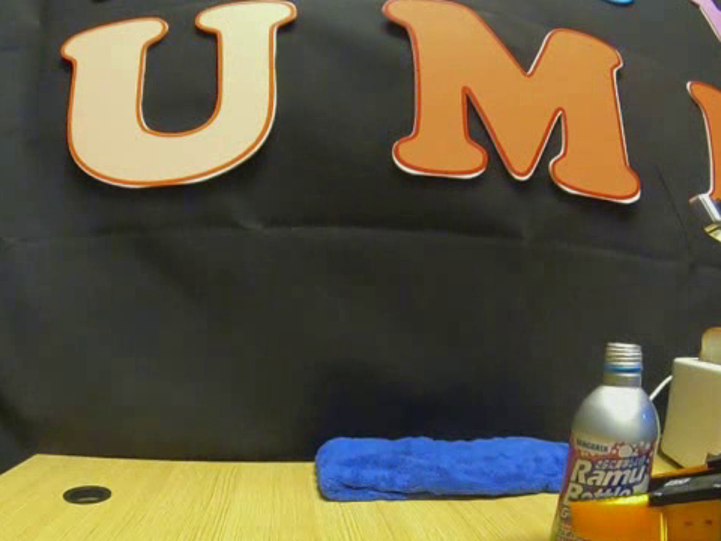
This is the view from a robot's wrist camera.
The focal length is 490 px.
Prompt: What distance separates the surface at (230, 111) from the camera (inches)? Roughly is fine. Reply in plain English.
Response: The surface at (230, 111) lies at roughly 22 inches from the camera.

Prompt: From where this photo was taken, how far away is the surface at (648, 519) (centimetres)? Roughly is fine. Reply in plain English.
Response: Seen from the camera, the surface at (648, 519) lies at a depth of 21 centimetres.

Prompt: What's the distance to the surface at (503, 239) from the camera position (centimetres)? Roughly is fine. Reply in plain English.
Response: The camera is separated from the surface at (503, 239) by 59 centimetres.

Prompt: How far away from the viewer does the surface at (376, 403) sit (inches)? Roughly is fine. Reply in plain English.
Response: From where the picture was taken, the surface at (376, 403) is about 23 inches away.

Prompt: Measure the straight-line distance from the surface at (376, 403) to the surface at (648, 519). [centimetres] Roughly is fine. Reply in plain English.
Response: The Euclidean distance from the surface at (376, 403) to the surface at (648, 519) measures 41 centimetres.

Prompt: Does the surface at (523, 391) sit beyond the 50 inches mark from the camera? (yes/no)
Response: No.

